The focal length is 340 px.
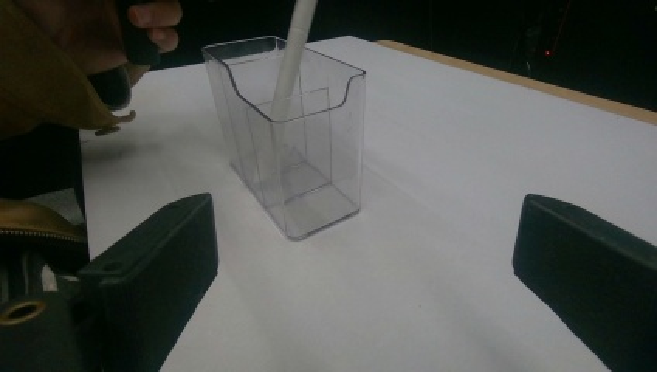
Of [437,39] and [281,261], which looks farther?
[437,39]

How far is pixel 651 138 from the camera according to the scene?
0.33 m

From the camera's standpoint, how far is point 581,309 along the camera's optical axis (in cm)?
7.2

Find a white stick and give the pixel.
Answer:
[292,59]

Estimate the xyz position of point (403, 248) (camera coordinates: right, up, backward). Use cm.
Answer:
(4.9, -4.1, -21.8)

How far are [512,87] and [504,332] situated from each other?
37.9 cm

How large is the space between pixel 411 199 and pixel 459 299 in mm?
92

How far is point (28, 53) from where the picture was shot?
239 mm

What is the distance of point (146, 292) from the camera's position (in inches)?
2.32

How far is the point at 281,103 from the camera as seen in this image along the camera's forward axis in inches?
8.46

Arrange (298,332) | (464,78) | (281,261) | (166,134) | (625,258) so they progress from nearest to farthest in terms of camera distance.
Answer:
1. (625,258)
2. (298,332)
3. (281,261)
4. (166,134)
5. (464,78)

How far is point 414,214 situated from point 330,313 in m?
0.10

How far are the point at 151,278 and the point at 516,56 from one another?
238.1cm

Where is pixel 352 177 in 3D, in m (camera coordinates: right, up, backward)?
(0.016, 0.005, -0.223)

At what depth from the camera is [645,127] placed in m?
0.35

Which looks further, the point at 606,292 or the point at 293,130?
the point at 293,130

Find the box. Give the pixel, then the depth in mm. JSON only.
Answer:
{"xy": [299, 132], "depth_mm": 181}

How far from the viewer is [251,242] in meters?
0.23

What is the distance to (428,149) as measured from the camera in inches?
12.67
